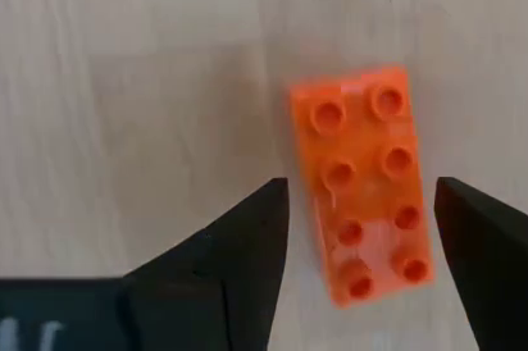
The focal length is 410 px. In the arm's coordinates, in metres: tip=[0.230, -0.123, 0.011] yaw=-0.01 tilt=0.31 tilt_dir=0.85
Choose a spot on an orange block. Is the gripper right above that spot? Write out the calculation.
Orange block: pixel (362, 187)
Spot straight below the gripper: (362, 192)
Error right in the picture ≈ 0.000 m
Error up in the picture ≈ 0.001 m
Picture right, in the arm's axes = (cos(yaw), sin(yaw)) = (cos(-0.01), sin(-0.01)) = (1.000, -0.010)
Picture up, in the arm's axes = (-sin(yaw), cos(yaw)) = (0.010, 1.000)
Move = error right × picture right + error up × picture up = 0.000 × (1.000, -0.010) + 0.001 × (0.010, 1.000) = (0.000, 0.001) m
New position = tip + move = (0.230, -0.123) + (0.000, 0.001) = (0.230, -0.122) m
Distance to move = √(0.000² + 0.001²) = 0.001 m
Lined up (within 0.02 m)? 0.001 < 0.02, so yes
